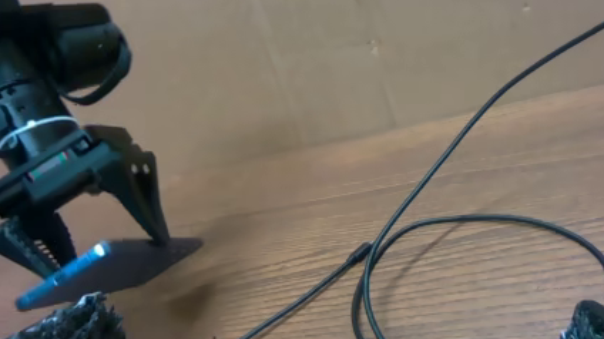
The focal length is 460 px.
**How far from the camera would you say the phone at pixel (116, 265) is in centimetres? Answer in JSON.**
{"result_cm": 33.1}

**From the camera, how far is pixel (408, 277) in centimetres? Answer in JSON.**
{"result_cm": 37.3}

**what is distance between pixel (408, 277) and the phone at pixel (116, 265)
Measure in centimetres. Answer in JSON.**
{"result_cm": 21.8}

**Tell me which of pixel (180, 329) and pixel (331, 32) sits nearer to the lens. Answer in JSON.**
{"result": "pixel (180, 329)"}

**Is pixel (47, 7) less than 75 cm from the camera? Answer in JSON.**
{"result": true}

